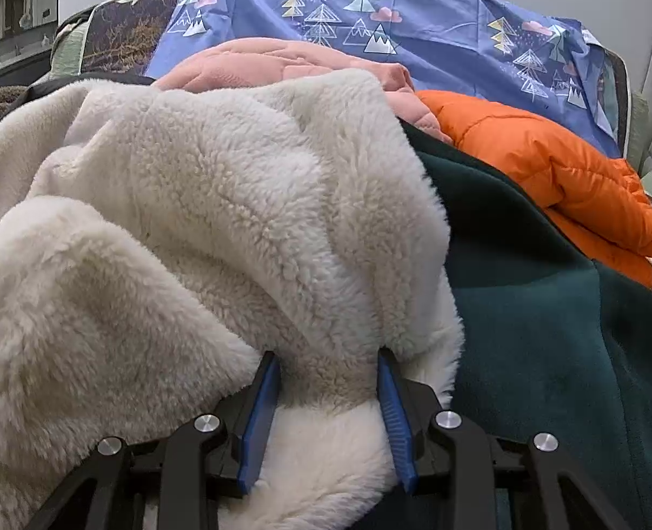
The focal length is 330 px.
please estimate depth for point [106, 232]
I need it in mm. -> Roughly 74 mm from the viewpoint.
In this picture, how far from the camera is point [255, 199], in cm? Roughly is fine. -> 9 cm.
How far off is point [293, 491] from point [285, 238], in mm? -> They're about 69 mm apart.
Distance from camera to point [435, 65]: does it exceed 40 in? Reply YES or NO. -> NO
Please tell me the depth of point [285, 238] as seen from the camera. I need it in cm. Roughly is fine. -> It's about 9 cm away.
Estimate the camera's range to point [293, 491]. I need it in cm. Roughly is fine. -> The depth is 7 cm.
